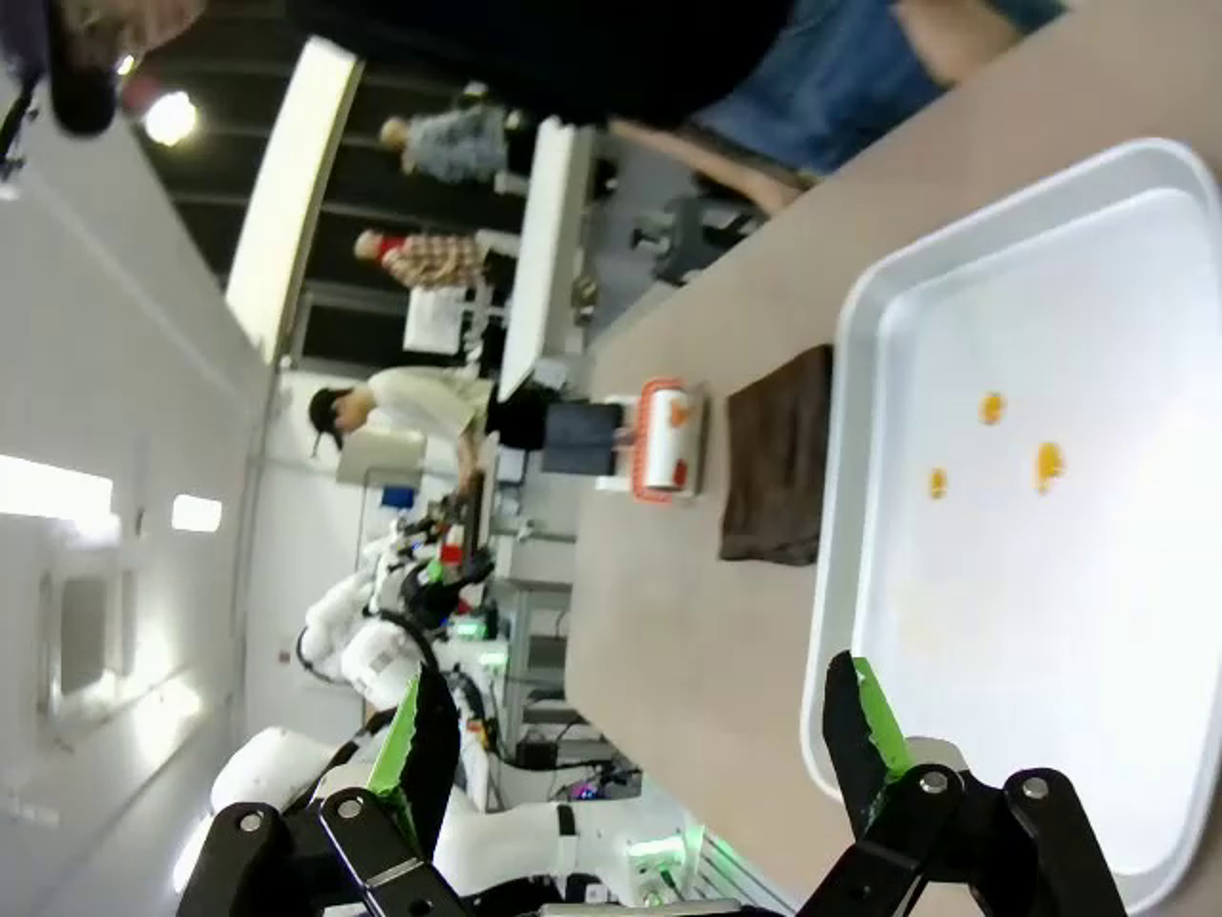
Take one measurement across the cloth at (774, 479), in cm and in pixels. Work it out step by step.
True size ~ 16.7 cm
Edge pixels: (770, 560), (781, 367)
Apparent size = sqrt((781 - 770)**2 + (560 - 367)**2) = 193 px
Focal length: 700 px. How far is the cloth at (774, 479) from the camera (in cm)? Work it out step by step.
Distance = focal length * true size / apparent size = 700 * 16.7 / 193 = 60.6 cm
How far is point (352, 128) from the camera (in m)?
5.638
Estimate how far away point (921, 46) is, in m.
0.497
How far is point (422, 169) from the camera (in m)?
4.743
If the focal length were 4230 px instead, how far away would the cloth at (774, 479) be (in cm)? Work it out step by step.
Distance = focal length * true size / apparent size = 4230 * 16.7 / 193 = 366.0 cm
